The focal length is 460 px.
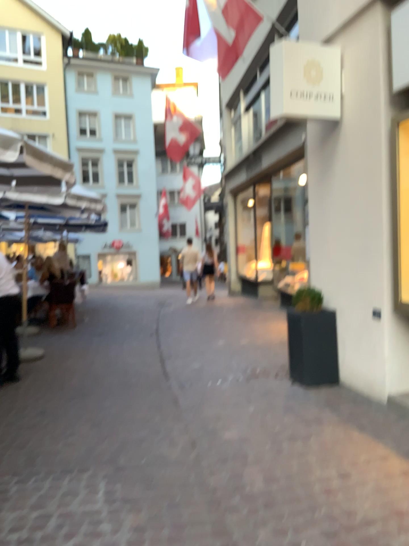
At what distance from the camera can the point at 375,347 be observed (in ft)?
12.2

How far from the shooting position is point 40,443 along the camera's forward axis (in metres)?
3.19

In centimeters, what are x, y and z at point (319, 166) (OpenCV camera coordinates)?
(114, -99, 452)

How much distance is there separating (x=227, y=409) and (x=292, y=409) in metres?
0.52

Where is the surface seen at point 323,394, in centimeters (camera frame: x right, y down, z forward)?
(104, 111, 399)

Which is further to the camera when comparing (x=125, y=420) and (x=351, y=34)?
(x=351, y=34)

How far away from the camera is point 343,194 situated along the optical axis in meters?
4.11

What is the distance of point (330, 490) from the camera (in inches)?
97.1

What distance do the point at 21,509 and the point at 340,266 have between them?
315cm

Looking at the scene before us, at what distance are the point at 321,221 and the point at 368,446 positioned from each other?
2251 millimetres

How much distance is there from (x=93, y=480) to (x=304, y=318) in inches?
94.6

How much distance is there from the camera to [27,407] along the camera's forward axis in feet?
12.8

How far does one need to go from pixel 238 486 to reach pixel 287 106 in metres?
2.91

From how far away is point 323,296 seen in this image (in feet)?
15.3

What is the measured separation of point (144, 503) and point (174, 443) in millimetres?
732

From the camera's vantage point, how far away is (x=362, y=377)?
394 centimetres

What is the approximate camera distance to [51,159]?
3029mm

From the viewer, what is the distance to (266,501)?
243cm

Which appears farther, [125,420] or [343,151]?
[343,151]

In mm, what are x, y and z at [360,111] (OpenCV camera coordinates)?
(1276, -1271, 3746)
